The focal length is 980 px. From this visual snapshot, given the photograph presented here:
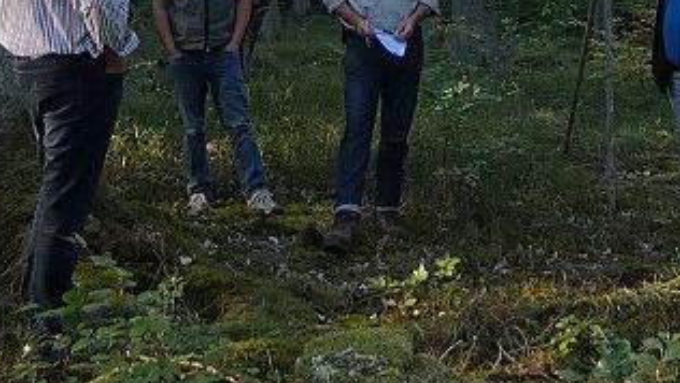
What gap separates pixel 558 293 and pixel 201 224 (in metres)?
2.21

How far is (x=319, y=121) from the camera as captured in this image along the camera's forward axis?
802 cm

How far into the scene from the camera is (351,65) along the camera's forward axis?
18.5 feet

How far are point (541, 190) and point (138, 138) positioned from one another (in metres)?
2.83

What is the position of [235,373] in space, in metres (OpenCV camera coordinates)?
(-0.31, 0.56, 3.17)

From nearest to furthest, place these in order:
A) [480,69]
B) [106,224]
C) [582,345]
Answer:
[582,345], [106,224], [480,69]

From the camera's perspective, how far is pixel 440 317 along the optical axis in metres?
4.12

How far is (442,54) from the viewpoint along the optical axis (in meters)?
9.96

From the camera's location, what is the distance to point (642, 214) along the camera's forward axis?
240 inches

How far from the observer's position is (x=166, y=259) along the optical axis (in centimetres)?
482

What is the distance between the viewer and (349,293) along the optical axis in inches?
186

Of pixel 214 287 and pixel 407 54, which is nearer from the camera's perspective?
pixel 214 287

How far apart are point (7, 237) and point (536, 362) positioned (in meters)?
2.59

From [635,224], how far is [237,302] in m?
2.71

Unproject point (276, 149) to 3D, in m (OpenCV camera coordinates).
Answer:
(-0.44, -0.31, 7.18)

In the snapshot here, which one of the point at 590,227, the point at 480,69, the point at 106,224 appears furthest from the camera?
the point at 480,69

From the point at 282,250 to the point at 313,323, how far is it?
1227mm

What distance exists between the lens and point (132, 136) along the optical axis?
7.15 metres

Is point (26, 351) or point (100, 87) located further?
point (100, 87)

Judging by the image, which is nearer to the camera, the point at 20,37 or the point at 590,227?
the point at 20,37

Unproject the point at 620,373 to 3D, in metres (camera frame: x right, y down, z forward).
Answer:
(0.91, 0.59, 3.16)

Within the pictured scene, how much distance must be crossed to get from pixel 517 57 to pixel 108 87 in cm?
872

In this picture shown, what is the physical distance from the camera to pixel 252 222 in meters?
5.85
